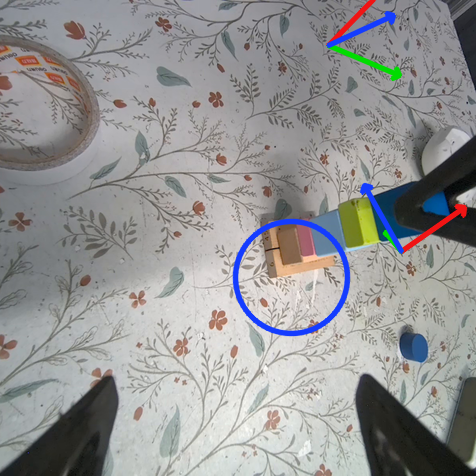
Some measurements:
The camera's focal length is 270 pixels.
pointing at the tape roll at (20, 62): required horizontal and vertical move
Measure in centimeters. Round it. Left by 15 cm, up by 11 cm.
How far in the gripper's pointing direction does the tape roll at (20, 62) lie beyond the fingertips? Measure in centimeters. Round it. About 16 cm.
